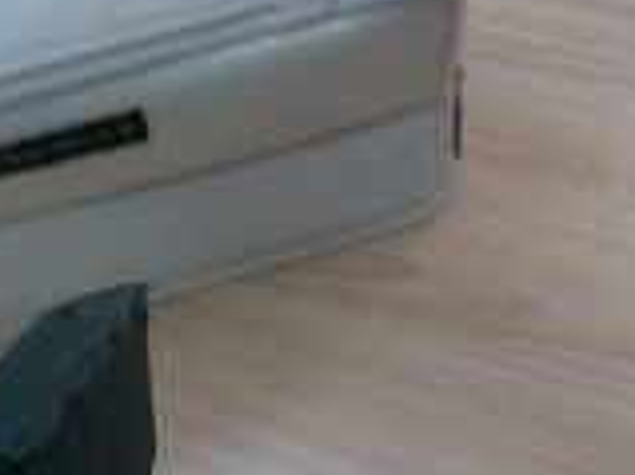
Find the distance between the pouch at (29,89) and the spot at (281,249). About 94 mm, straight-line.
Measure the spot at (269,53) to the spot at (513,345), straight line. About 107 mm, straight-line.
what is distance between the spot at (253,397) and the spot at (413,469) I'd say 49 mm.
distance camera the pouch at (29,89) It's 197 mm away.
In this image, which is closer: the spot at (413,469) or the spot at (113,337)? That would be the spot at (113,337).
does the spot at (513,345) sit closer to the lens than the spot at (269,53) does No.
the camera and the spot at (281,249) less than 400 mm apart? Yes.
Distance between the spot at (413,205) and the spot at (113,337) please About 188 mm, straight-line.
